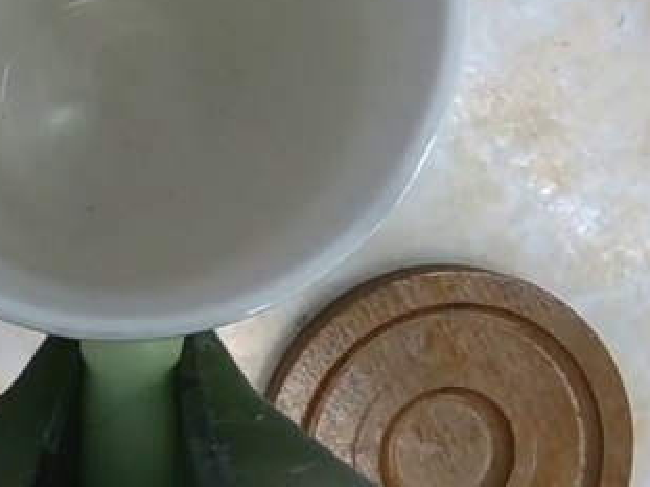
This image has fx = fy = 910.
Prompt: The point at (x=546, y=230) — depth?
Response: The camera is 28.3 centimeters from the point at (x=546, y=230).

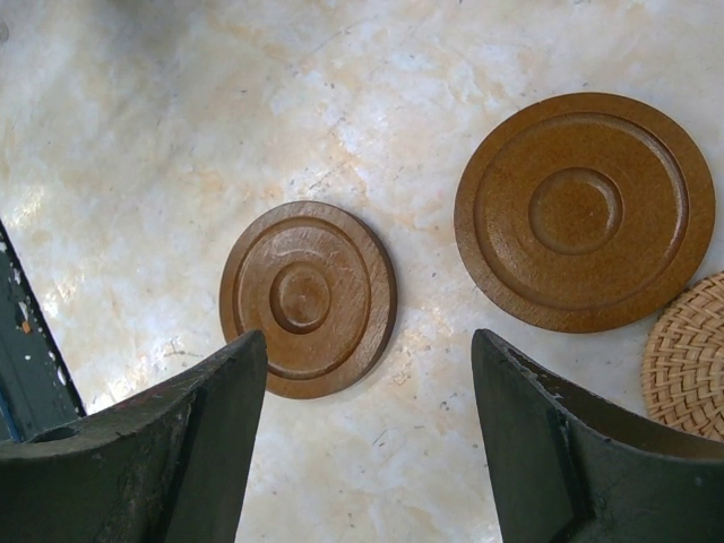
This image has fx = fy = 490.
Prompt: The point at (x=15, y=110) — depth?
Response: The camera is 41.2 centimeters from the point at (x=15, y=110).

